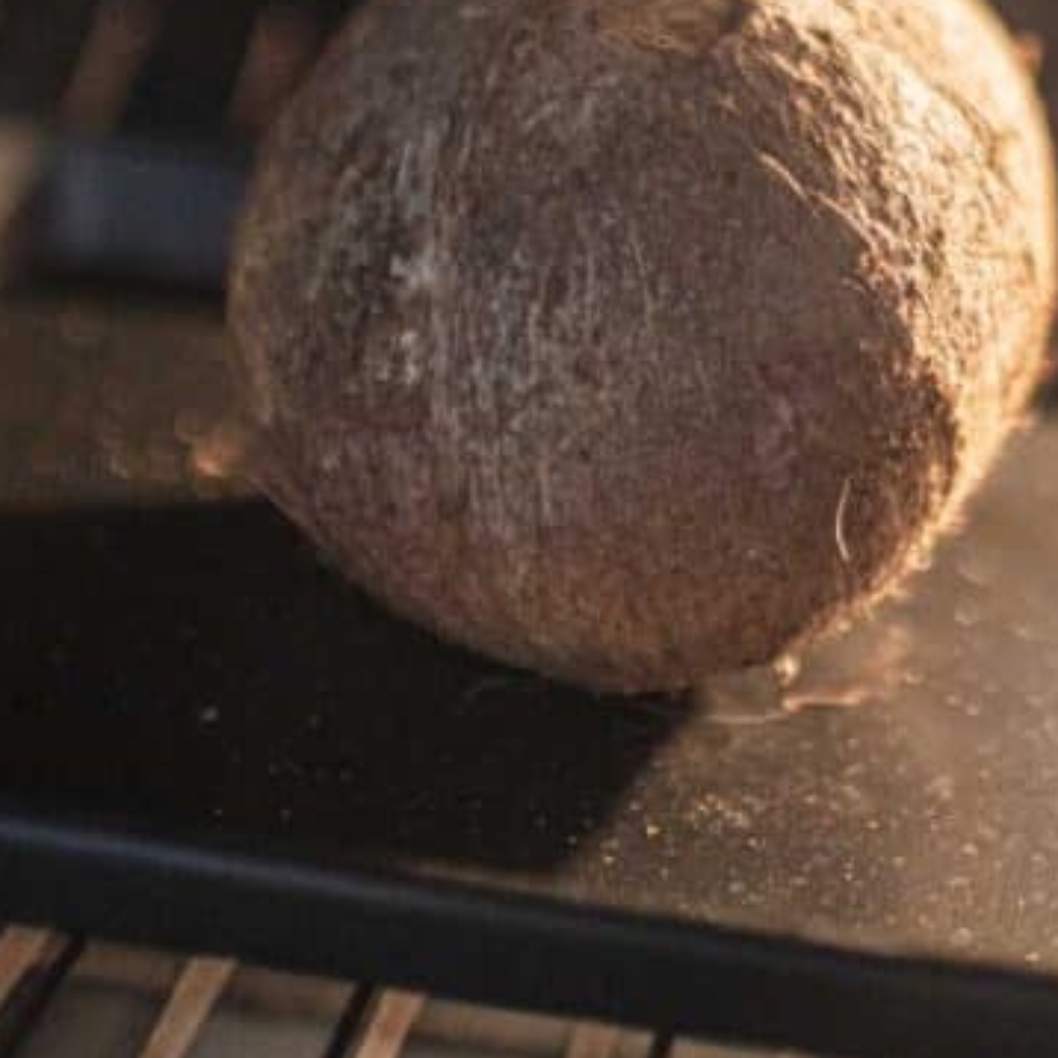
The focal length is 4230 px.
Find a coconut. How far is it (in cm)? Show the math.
Position in the image: (648, 273)
Opposite edges: (314, 539), (988, 7)
Apparent size = √((988 - 314)² + (539 - 7)²) = 859 px
True size ≈ 11.8 cm
Distance from the camera = focal length · true size / apparent size = 4230 · 11.8 / 859 = 58.1 cm
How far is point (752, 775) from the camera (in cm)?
58.7
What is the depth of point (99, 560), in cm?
63.9
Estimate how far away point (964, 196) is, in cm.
59.3
